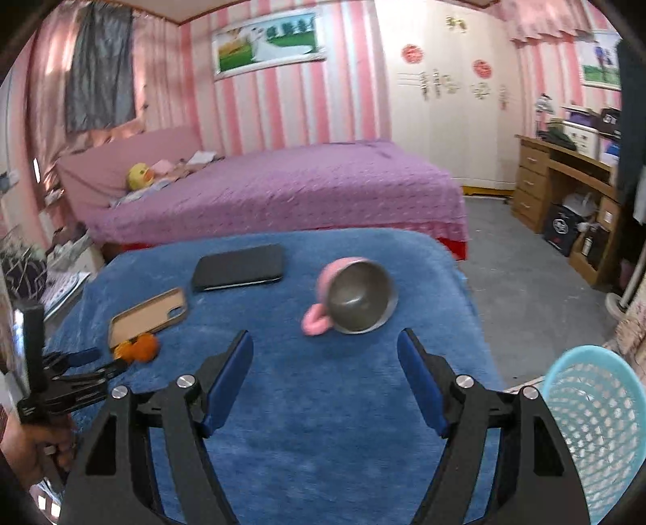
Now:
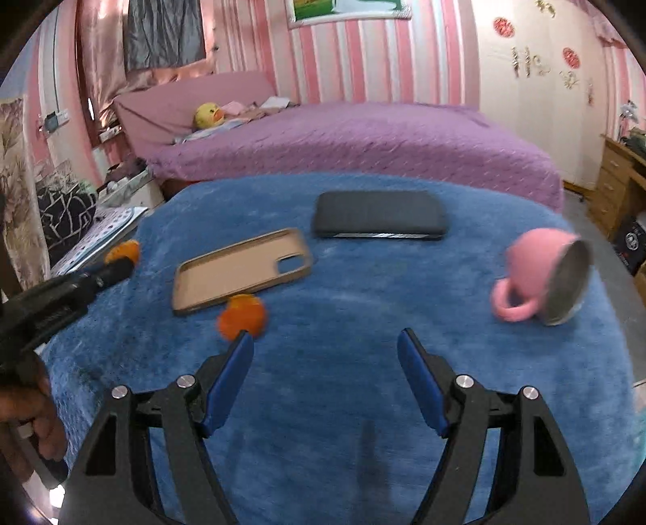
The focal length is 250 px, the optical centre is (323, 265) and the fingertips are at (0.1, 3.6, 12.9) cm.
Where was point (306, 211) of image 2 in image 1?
[190, 273]
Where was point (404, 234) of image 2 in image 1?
[251, 282]
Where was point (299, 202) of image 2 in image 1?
[187, 266]
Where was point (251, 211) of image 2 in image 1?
[158, 275]
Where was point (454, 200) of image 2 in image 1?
[298, 246]
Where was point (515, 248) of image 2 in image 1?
[319, 278]
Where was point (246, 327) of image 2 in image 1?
[144, 352]
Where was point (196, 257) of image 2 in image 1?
[122, 312]
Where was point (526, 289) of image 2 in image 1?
[323, 309]
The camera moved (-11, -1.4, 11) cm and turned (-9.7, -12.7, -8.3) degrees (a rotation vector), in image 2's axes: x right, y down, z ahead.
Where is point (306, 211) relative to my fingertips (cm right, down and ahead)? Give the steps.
Same point in image 1: (190, 273)
Lens distortion: too large to triangulate
Estimated depth: about 30.8 cm
Right of the camera: about -2.2 cm
Down from the camera: about -6.8 cm
From the fingertips = (right, down, depth) - fingertips = (-2.2, -6.8, 30.8) - (0.1, 3.6, 12.9) = (-2.3, -10.4, 17.9) cm
Between the fingers? no
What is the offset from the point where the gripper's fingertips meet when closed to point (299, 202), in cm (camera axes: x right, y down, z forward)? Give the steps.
Same point in image 1: (187, 266)
Lens distortion: too large to triangulate
Estimated depth: about 32.6 cm
Right of the camera: about -3.3 cm
Down from the camera: about -8.5 cm
From the fingertips = (right, down, depth) - fingertips = (-3.3, -8.5, 32.6) - (0.1, 3.6, 12.9) = (-3.4, -12.1, 19.7) cm
Between the fingers? no
